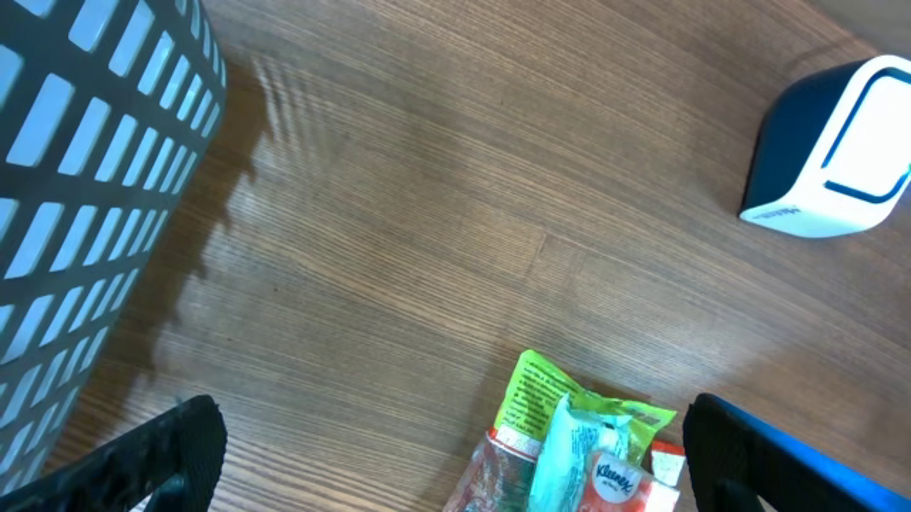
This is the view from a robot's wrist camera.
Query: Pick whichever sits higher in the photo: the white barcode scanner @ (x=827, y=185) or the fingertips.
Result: The white barcode scanner @ (x=827, y=185) is higher in the photo.
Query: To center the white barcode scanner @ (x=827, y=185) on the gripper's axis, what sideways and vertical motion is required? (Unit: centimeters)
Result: Move the gripper 26.4 centimeters to the right and 2.6 centimeters down.
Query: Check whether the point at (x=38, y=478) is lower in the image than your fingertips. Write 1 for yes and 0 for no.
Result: 1.
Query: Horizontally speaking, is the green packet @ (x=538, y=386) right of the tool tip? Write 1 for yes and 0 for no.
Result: 1
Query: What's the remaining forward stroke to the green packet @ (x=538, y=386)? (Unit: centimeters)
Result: 18.9 centimeters more.
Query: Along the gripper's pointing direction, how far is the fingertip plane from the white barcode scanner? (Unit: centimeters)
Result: That'd be 24.6 centimeters.
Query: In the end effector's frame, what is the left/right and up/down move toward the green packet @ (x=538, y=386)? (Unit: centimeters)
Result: The alignment correction needed for the green packet @ (x=538, y=386) in the gripper's frame is 5.9 centimeters to the right and 15.9 centimeters down.
